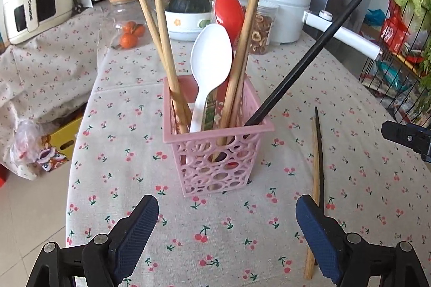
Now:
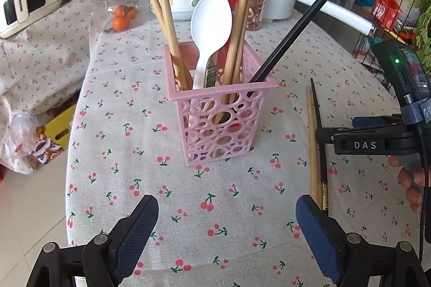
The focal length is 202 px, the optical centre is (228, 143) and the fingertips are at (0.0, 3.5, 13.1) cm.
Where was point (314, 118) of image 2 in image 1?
[315, 149]
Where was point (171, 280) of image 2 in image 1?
out of view
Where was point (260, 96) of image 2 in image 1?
[257, 138]
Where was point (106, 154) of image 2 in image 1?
[107, 178]
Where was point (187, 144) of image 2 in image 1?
[184, 179]
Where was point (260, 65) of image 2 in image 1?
[258, 105]
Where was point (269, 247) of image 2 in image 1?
[259, 280]
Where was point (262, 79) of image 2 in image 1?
[259, 121]
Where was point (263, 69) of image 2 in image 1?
[261, 110]
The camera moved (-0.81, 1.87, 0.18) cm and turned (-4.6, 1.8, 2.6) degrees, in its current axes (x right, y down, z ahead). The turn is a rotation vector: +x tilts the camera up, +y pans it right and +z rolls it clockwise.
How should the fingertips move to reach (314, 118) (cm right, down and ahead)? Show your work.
Match in image 1: (315, 149)
Lens distortion: too large to triangulate
Estimated depth ~ 26.3 cm
Right of the camera ~ 12.0 cm
Down from the camera ~ -3.6 cm
Offset = (right, down, depth) - fingertips = (12.0, -3.6, 26.3) - (0.0, 3.5, 13.1) = (12.0, -7.1, 13.2) cm
Between the fingers? no
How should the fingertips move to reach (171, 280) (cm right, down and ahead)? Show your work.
Match in image 1: out of view, so can't triangulate
Estimated depth ~ 13.7 cm
Right of the camera ~ -4.8 cm
Down from the camera ~ 11.6 cm
Offset = (right, down, depth) - fingertips = (-4.8, 11.6, 13.7) - (0.0, 3.5, 13.1) = (-4.8, 8.1, 0.6) cm
Between the fingers? no
